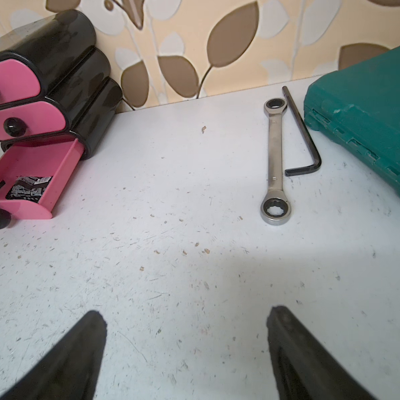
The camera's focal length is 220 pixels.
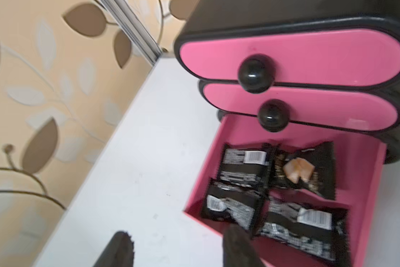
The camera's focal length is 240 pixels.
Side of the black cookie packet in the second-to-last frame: left.
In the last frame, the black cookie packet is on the right.
